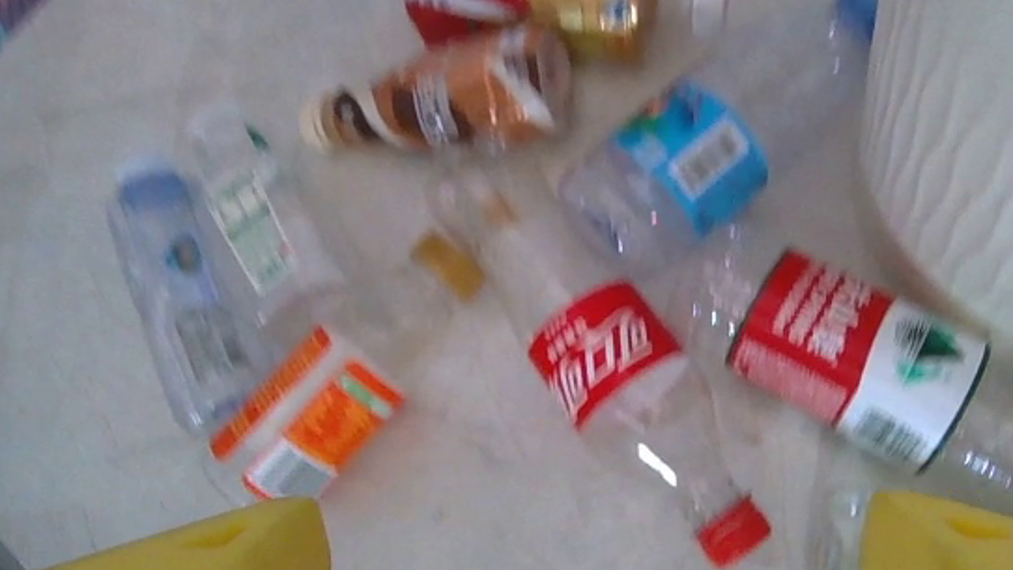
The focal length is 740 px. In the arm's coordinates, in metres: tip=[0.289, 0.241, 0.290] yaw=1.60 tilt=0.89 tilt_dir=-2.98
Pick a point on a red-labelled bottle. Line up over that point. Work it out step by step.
Red-labelled bottle: at (600, 357)
Where the gripper would land: (688, 567)
Offset right in the image: about -0.030 m
Offset up in the image: about 0.083 m
Image right, in the arm's axes = (cos(yaw), sin(yaw)) = (cos(1.60), sin(1.60)) = (-0.029, 1.000)
Image up, in the arm's axes = (-sin(yaw), cos(yaw)) = (-1.000, -0.029)
Move = offset right * image right + offset up * image up = -0.030 * (-0.029, 1.000) + 0.083 * (-1.000, -0.029) = (-0.082, -0.032) m
Target = tip + move = (0.289, 0.241) + (-0.082, -0.032) = (0.207, 0.209) m
Length of the move = sqrt((-0.082)^2 + (-0.032)^2) = 0.088 m
Lined up to begin with (within 0.02 m)? 0.088 >= 0.02, so no
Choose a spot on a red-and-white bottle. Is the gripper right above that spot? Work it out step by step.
Red-and-white bottle: at (858, 357)
Where the gripper would land: (688, 567)
Offset right in the image: about 0.076 m
Offset up in the image: about 0.076 m
Image right, in the arm's axes = (cos(yaw), sin(yaw)) = (cos(1.60), sin(1.60)) = (-0.029, 1.000)
Image up, in the arm's axes = (-sin(yaw), cos(yaw)) = (-1.000, -0.029)
Move = offset right * image right + offset up * image up = 0.076 * (-0.029, 1.000) + 0.076 * (-1.000, -0.029) = (-0.078, 0.074) m
Target = tip + move = (0.289, 0.241) + (-0.078, 0.074) = (0.211, 0.315) m
Length of the move = sqrt((-0.078)^2 + 0.074^2) = 0.108 m
Lined up (within 0.02 m)? 0.108 >= 0.02, so no
